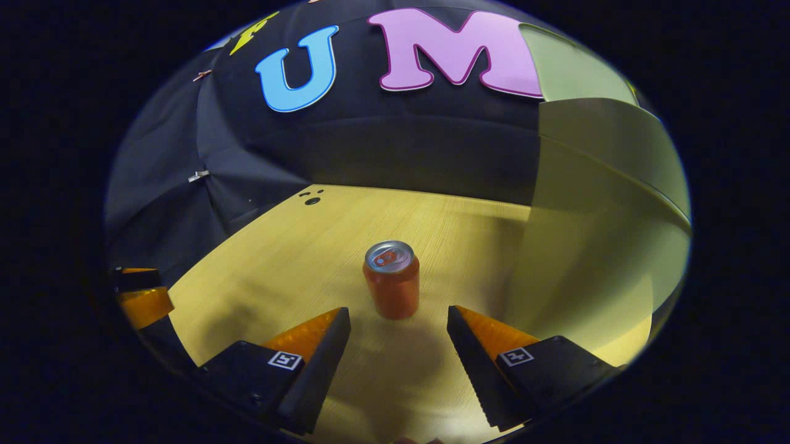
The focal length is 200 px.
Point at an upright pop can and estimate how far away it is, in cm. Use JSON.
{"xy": [391, 280], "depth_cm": 19.4}
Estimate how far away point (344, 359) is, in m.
0.194
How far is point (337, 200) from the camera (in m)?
0.593
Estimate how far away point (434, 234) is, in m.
0.402
